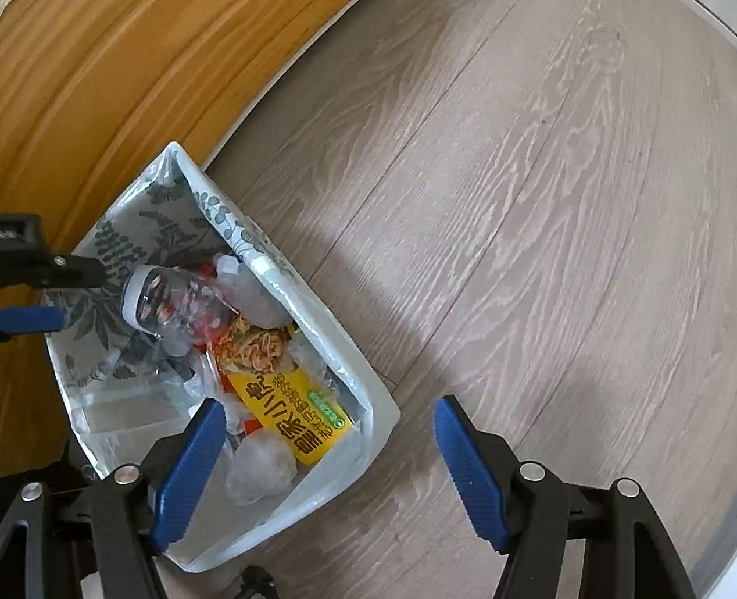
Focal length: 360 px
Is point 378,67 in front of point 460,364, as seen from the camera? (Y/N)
N
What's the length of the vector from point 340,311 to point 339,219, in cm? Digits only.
10.7
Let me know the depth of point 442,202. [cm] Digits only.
39.2
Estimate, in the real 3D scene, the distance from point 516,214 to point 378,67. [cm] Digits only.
28.5
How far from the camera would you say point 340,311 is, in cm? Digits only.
39.2
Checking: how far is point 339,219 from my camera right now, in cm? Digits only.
40.9
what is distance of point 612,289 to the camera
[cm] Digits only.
34.1
